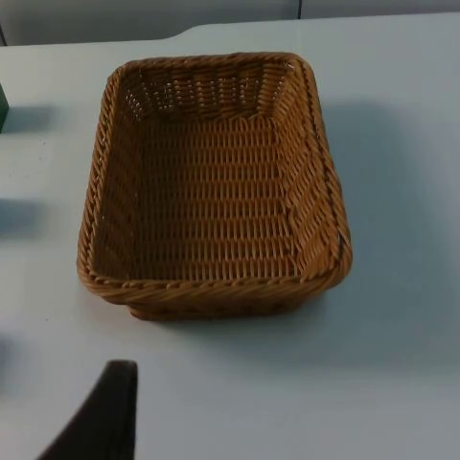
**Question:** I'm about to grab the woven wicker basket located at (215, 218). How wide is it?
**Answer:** The woven wicker basket located at (215, 218): about 197 millimetres.

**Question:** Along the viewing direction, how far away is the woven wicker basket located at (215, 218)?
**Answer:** Depth: 527 millimetres.

